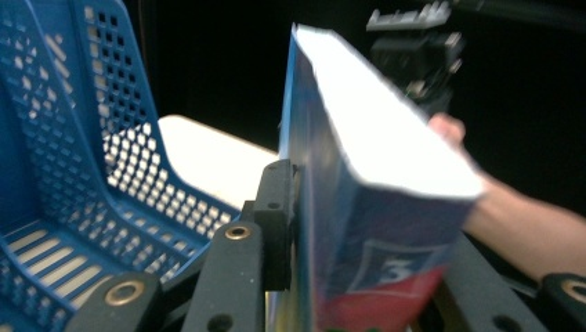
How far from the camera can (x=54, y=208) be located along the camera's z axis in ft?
1.163

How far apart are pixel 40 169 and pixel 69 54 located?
13.5 cm

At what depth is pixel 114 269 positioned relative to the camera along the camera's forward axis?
0.338 meters

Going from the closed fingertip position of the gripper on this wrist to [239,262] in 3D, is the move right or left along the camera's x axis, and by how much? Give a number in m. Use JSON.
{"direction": "left", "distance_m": 0.021}

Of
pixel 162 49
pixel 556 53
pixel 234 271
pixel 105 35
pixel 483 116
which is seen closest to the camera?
pixel 234 271

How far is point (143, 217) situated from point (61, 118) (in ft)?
0.585

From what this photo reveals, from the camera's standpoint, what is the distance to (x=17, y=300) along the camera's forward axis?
0.263m

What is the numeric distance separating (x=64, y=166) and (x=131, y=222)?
3.77 inches

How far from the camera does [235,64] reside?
47.09 inches

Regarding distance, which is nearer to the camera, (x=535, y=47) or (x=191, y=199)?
(x=191, y=199)

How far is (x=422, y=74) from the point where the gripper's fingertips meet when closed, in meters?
0.173

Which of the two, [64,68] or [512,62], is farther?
[512,62]

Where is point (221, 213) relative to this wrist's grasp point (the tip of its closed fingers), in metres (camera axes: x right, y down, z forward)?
(-0.094, 0.048, 0.239)

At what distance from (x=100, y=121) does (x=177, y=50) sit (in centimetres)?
104.4

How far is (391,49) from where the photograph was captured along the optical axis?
0.809ft

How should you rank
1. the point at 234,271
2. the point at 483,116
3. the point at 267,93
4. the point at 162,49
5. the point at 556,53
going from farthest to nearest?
the point at 162,49 > the point at 267,93 > the point at 483,116 > the point at 556,53 > the point at 234,271

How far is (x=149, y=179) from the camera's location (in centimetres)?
39.7

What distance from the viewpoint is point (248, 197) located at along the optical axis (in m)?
0.509

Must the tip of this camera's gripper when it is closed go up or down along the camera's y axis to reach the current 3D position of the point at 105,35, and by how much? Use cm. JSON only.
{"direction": "up", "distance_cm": 15.1}

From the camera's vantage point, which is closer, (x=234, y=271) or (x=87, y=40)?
(x=234, y=271)

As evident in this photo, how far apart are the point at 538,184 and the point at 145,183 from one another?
1.097m

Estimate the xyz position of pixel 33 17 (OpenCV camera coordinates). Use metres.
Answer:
(-0.205, -0.118, 0.236)

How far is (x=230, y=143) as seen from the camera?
2.171 ft

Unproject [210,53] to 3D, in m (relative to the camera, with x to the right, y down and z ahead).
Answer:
(-0.340, -0.464, 1.229)

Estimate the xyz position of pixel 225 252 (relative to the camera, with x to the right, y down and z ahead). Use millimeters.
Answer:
(-15, 19, 66)

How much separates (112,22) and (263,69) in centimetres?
85.9

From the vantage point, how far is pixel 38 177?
34.2 cm
